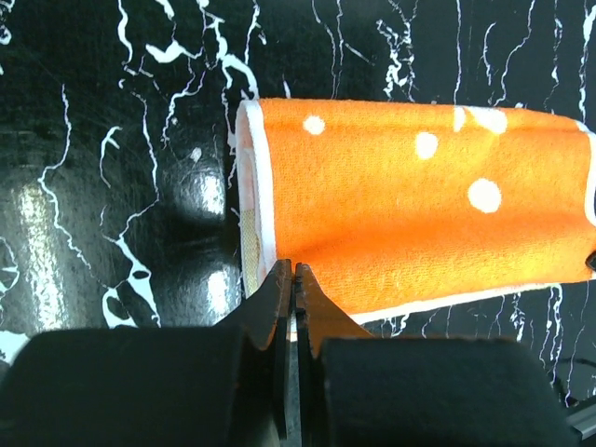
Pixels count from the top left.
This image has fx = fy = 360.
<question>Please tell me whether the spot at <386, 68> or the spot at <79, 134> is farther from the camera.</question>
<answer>spot at <386, 68></answer>
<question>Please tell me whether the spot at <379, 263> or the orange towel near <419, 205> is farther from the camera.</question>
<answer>orange towel near <419, 205></answer>
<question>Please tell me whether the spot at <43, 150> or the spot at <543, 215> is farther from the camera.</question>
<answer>spot at <543, 215></answer>
